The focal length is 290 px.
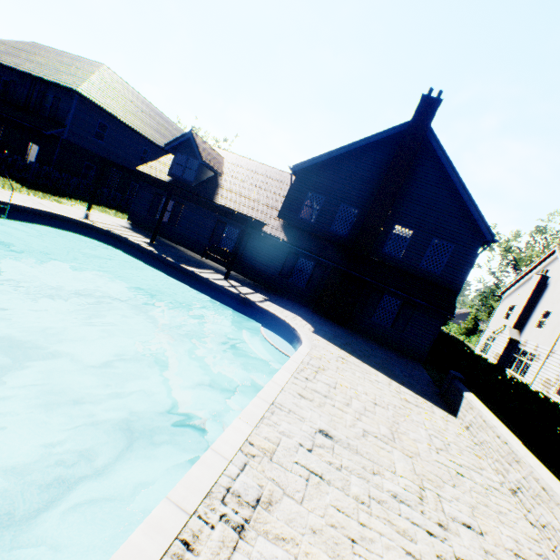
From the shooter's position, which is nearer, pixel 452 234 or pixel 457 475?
pixel 457 475

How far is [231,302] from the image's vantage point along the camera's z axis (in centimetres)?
1241

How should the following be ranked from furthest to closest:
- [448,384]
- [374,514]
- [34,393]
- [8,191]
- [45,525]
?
[8,191], [448,384], [34,393], [45,525], [374,514]

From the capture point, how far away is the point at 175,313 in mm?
13143

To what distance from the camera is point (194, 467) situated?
10.4 feet

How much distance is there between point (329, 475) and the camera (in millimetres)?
4017

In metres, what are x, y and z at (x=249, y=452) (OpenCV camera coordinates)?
(-0.41, 2.27, 3.79)

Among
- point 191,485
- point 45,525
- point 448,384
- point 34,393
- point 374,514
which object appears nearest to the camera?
point 191,485

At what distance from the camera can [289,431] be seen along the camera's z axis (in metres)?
4.61

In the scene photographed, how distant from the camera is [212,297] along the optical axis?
41.5 feet

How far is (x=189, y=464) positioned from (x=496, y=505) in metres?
5.89

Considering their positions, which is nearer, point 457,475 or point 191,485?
point 191,485

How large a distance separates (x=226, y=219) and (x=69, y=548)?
1580 cm

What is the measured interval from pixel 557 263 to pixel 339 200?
63.8 feet

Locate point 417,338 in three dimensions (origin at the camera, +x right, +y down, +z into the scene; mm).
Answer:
(7093, 3009, 15087)

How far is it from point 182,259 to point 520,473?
14255 millimetres

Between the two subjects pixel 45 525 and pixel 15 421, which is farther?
pixel 15 421

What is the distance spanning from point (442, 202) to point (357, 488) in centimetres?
1460

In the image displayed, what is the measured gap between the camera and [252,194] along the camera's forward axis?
19122 millimetres

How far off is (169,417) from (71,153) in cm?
2414

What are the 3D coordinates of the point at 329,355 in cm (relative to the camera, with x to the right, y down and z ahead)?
(160, 246, 947)

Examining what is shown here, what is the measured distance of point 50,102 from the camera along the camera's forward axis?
2609 cm

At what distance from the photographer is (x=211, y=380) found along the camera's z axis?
8.48 meters
